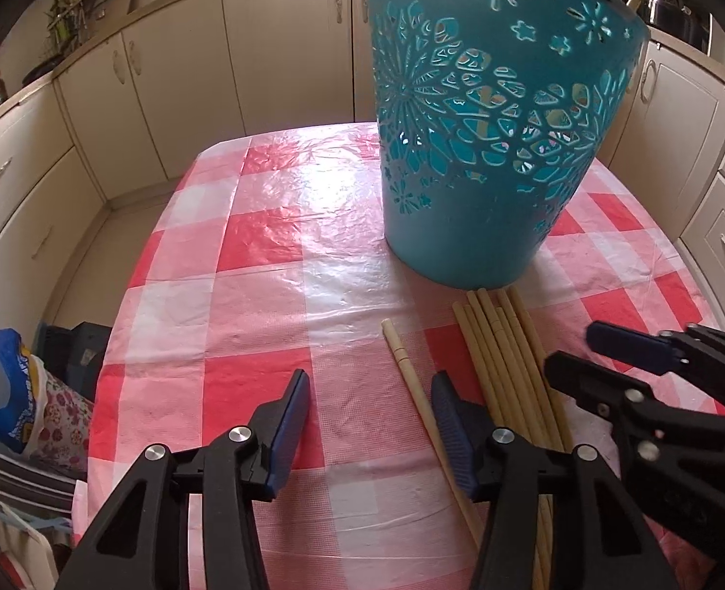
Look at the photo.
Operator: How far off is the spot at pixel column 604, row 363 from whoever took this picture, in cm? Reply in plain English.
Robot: In this image, the depth of the spot at pixel column 604, row 363 is roughly 12.8 cm.
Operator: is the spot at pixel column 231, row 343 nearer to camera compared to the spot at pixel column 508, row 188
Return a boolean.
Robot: False
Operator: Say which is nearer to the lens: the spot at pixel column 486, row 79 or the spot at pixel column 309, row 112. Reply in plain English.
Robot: Of the spot at pixel column 486, row 79 and the spot at pixel column 309, row 112, the camera is closer to the spot at pixel column 486, row 79.
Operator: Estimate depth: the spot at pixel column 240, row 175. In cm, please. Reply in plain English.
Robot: The camera sees the spot at pixel column 240, row 175 at a depth of 23.5 cm.
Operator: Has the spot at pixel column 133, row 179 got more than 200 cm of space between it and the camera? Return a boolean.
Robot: False
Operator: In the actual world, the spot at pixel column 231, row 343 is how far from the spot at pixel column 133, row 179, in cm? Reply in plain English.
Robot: Measured in 3D, the distance from the spot at pixel column 231, row 343 to the spot at pixel column 133, row 179 is 125.3 cm.
